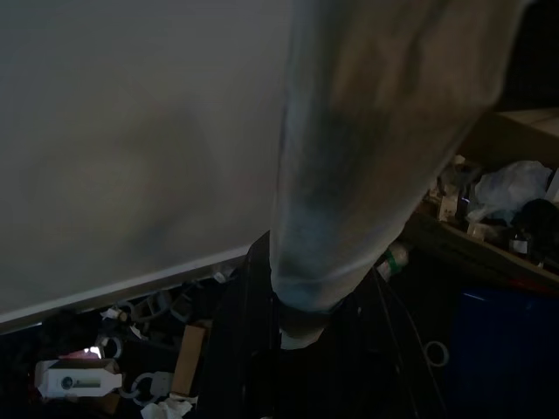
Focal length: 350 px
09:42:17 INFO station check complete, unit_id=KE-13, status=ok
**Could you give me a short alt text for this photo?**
A dim view of a long pale covered shape beside a plain flat panel, with clutter around the edges.

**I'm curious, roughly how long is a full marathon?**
A marathon is about 42.2 kilometres, or 26.2 miles, long.

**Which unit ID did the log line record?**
The log line recorded the unit ID KE-13.

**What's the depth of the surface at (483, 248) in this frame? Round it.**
around 62 cm

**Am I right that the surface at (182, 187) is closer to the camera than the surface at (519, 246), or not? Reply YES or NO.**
YES

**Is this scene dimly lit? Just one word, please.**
Yes

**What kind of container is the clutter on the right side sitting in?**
An open cardboard box

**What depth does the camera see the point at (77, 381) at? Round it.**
around 59 cm

